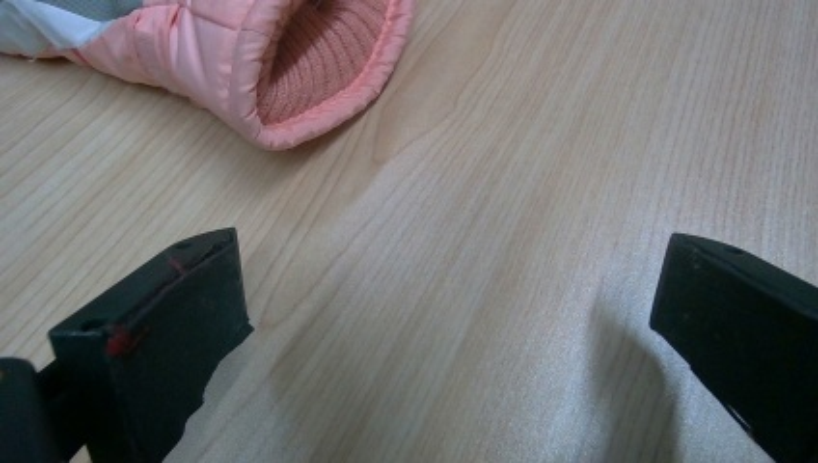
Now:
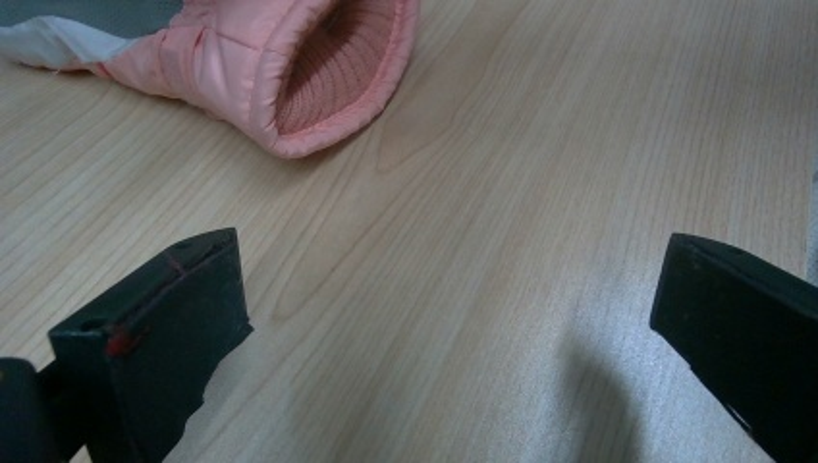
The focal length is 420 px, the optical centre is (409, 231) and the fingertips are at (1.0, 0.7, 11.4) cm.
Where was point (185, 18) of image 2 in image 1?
out of view
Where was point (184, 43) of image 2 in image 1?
[158, 24]
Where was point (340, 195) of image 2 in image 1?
[333, 189]
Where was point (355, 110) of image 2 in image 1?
[349, 95]
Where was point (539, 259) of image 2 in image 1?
[551, 257]
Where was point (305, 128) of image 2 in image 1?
[293, 116]
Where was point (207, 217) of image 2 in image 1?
[191, 214]
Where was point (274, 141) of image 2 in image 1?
[258, 132]
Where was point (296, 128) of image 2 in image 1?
[282, 116]
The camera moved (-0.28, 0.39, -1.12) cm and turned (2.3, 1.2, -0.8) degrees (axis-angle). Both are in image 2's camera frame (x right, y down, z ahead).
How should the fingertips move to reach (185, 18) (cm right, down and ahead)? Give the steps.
Same point in image 1: out of view, so can't triangulate
Depth by eye ≈ 14.3 cm
Right of the camera = (x - centre x) × depth / focal length = (185 - 409) × 14.3 / 420 = -7.6 cm
Down from the camera = (y - centre y) × depth / focal length = (18 - 231) × 14.3 / 420 = -7.3 cm
Offset = (right, down, depth) - fingertips = (-7.6, -7.3, 14.3) - (1.0, 0.7, 11.4) = (-8.6, -8.0, 2.9) cm
Would closing now pinch that exact spot? no
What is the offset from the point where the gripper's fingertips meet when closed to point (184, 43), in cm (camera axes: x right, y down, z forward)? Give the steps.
Same point in image 1: (158, 24)
Lens distortion: small
Corrected for the turn = (158, 24) rotated by (-2.3, -1.2, 0.8) degrees = (154, 39)
Disparity in x = 154 - 184 = -30 px
Pixels from centre = 154 - 409 = -255 px
Depth = (focal length × move right - pixels from centre × move ahead) / disparity = (420 × (-0.28) - (-255) × (-1.12)) / (-30) = (-117.6 - 285.6) / (-30) = -403.2 / (-30) = 13.4 cm
Right of the camera = (x - centre x) × depth / focal length = (184 - 409) × 13.4 / 420 = -7.2 cm
Down from the camera = (y - centre y) × depth / focal length = (43 - 231) × 13.4 / 420 = -6.0 cm
Offset = (right, down, depth) - fingertips = (-7.2, -6.0, 13.4) - (1.0, 0.7, 11.4) = (-8.2, -6.7, 2.0) cm
Would closing now pinch that exact spot? no
